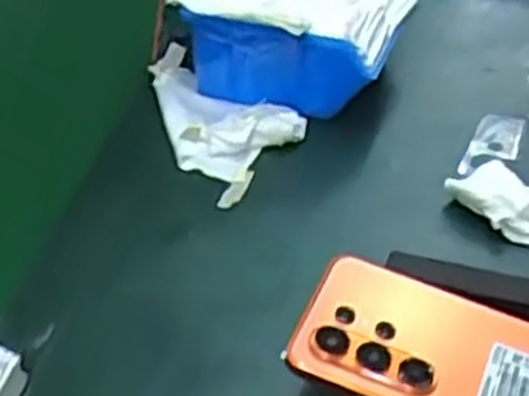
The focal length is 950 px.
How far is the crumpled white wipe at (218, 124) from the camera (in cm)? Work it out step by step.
Endpoints: (149, 68), (253, 173)
Real span ≈ 9.8 cm
Apparent span = √((253 - 149)² + (173 - 68)²) = 148 px
Depth = focal length · real span / apparent span = 950 · 9.8 / 148 = 62.9 cm
